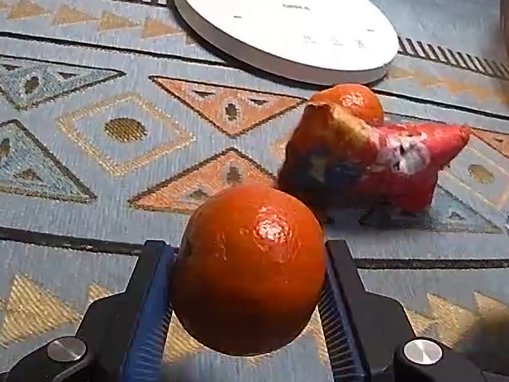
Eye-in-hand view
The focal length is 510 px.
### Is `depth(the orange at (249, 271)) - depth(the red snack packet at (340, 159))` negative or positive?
negative

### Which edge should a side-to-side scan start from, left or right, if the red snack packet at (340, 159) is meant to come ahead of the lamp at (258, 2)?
right

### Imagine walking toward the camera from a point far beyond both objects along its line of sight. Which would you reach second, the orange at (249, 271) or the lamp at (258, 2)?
the orange

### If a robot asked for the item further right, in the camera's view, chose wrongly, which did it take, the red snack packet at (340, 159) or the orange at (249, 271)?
the orange

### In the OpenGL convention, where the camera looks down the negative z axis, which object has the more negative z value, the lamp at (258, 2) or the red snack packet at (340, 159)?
the lamp

